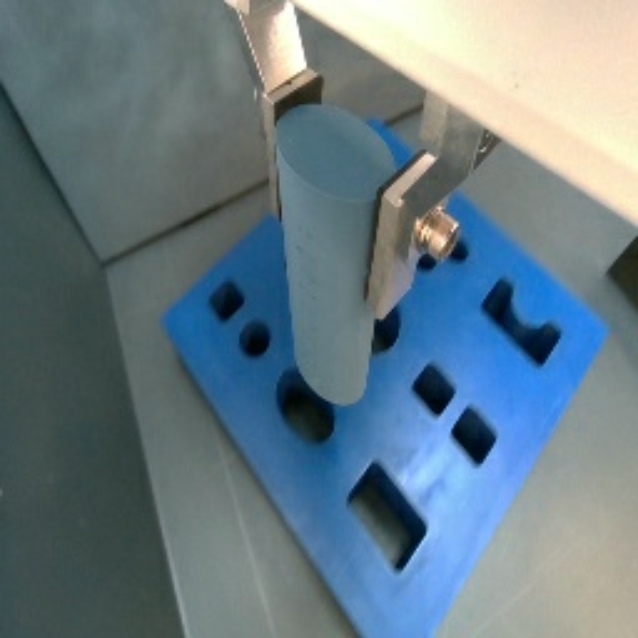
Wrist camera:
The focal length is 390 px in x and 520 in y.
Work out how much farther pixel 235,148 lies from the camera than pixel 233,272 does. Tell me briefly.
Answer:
Approximately 7.6 centimetres.
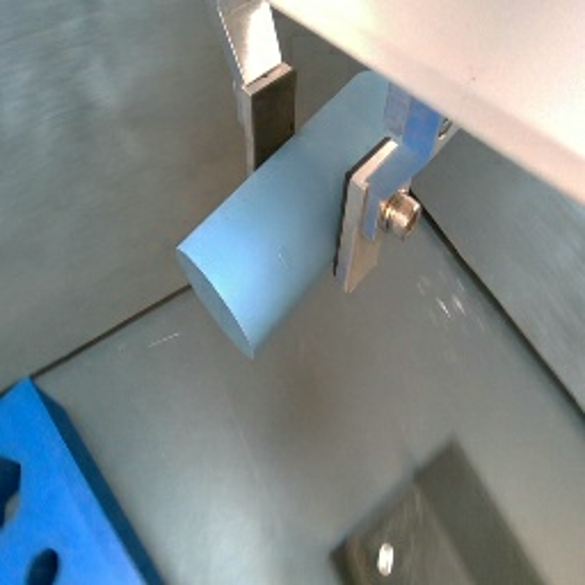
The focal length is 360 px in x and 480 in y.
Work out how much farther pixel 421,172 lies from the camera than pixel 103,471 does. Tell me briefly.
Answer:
Approximately 10.7 centimetres.
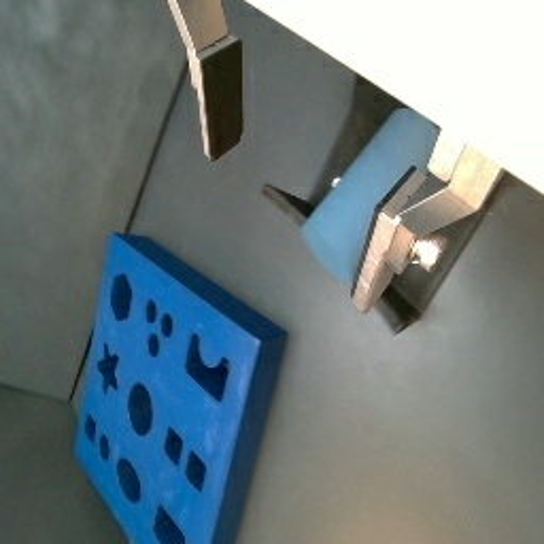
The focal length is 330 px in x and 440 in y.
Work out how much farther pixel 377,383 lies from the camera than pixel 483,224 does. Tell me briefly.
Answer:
Approximately 3.9 centimetres.
